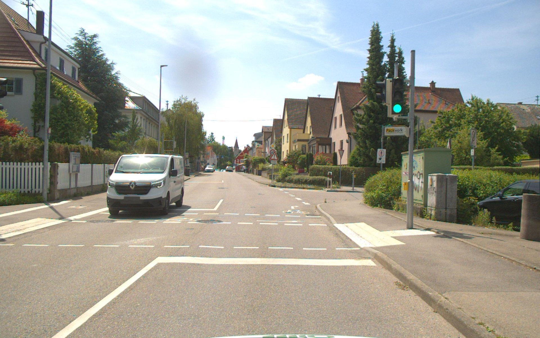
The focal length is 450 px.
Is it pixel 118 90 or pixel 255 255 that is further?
pixel 118 90

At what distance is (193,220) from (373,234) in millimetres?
5737

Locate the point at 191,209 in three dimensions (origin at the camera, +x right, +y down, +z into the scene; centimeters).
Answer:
(-326, 161, 1783)

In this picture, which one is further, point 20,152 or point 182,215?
point 20,152

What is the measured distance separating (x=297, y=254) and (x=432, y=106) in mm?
45442

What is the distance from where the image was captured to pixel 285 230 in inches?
472

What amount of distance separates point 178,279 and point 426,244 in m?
5.19

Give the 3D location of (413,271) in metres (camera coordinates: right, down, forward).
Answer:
(2.04, 1.47, 6.64)

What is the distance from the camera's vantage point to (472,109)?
39.8 m

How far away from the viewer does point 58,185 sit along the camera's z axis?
18.0 m

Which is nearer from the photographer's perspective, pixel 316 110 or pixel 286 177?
pixel 286 177

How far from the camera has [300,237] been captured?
10821 millimetres

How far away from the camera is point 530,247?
890 centimetres

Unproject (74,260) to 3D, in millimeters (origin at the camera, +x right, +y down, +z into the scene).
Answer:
(-3450, 1551, 7845)

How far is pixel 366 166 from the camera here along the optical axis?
123ft

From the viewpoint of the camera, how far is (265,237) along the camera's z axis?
35.1ft

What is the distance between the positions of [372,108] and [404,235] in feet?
89.5

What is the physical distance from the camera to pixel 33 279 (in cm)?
652

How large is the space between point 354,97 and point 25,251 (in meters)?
45.5

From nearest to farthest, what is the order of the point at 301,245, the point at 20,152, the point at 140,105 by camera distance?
the point at 301,245
the point at 20,152
the point at 140,105

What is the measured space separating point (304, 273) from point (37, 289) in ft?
12.3

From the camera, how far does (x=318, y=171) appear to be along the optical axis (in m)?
43.4

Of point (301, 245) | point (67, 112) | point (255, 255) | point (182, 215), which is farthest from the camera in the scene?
point (67, 112)
